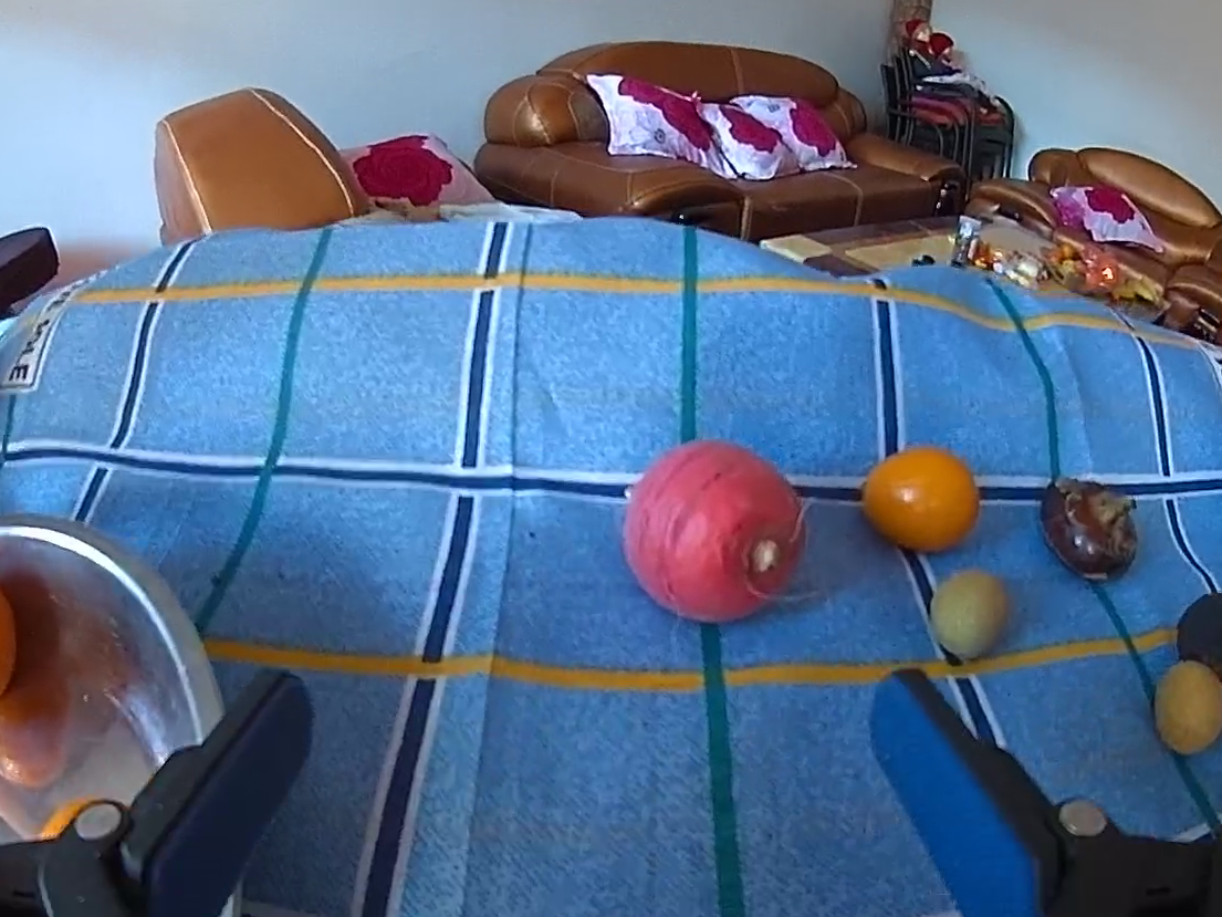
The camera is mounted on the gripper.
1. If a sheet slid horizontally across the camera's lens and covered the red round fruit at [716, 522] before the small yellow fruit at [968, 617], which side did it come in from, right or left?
left
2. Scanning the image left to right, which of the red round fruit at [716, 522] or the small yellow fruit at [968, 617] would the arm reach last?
the small yellow fruit
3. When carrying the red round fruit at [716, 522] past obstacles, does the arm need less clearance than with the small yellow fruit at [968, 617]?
no
